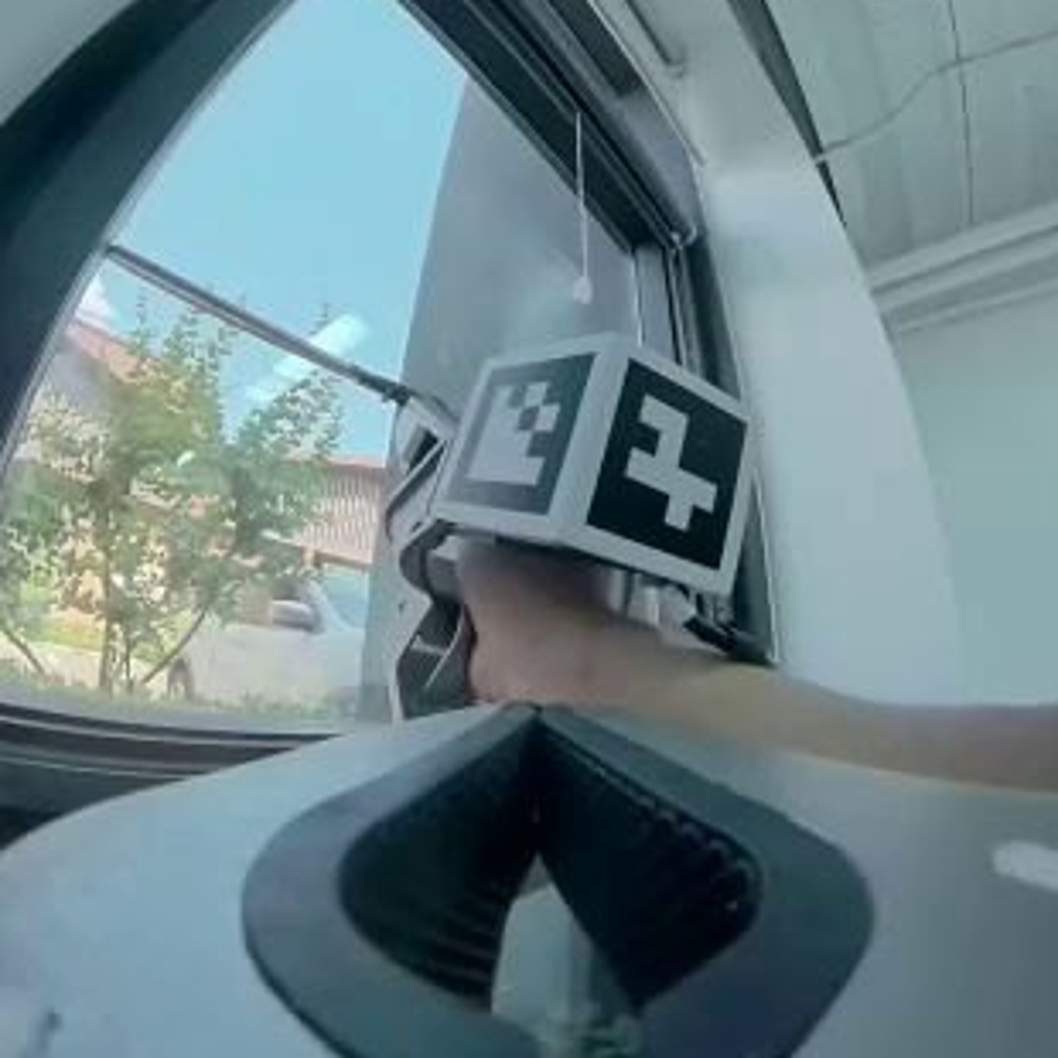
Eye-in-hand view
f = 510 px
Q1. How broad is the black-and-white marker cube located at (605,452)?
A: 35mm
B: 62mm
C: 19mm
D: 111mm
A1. B: 62mm

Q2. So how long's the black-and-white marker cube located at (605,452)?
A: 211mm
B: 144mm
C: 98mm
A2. C: 98mm

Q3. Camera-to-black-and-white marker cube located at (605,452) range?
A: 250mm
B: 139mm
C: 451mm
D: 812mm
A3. B: 139mm

